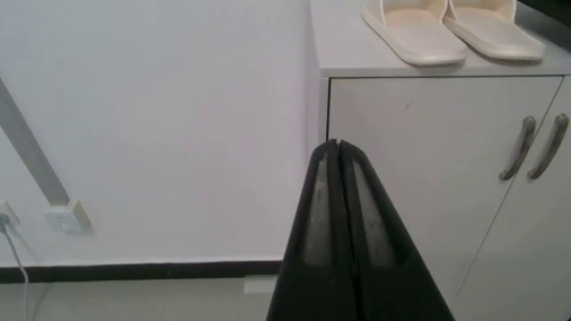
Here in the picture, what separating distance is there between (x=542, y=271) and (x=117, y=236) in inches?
38.75

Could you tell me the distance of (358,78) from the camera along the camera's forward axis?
395 mm

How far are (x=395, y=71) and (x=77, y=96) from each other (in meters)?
0.64

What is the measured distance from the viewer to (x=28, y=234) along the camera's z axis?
98.2 cm

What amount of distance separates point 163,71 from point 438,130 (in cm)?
51.8

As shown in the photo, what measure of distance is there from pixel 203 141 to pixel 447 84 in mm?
544

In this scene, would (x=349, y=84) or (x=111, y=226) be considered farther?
(x=111, y=226)

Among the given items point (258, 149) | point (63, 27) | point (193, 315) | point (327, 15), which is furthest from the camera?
point (193, 315)

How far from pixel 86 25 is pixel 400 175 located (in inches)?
23.36

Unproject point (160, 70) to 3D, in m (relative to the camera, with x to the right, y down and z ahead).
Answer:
(-0.236, -0.170, 0.712)

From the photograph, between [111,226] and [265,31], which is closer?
[265,31]

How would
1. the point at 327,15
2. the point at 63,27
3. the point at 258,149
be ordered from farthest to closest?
1. the point at 258,149
2. the point at 63,27
3. the point at 327,15

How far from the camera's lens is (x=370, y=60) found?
0.40 m

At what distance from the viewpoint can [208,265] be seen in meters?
1.05

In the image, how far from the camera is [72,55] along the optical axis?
0.69 metres

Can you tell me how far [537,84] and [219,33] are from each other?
51.2 cm

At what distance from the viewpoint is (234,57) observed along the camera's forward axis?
697 millimetres

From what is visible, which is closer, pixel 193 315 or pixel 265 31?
pixel 265 31

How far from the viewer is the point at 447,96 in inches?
16.24

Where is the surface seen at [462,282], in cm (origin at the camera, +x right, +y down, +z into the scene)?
(32.9, 22.6, 65.6)

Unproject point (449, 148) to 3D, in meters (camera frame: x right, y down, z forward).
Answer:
(0.211, -0.015, 0.460)

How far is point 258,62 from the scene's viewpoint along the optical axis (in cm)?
70.1

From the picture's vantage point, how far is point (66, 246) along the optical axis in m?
1.01
